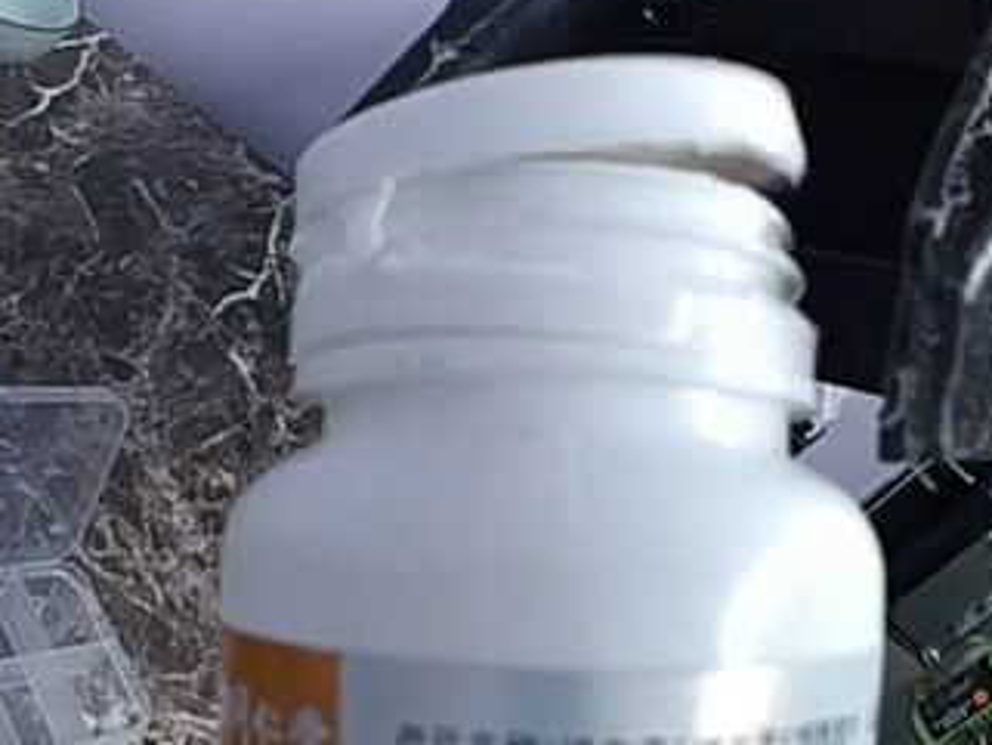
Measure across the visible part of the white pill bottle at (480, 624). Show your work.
Real size: about 4.3 cm
Opposite edges: (227, 624), (882, 624)
Apparent size = 882 - 227 = 655 px
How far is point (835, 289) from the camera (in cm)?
14.5
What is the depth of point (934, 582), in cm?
92.8
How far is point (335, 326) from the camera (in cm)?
6.7
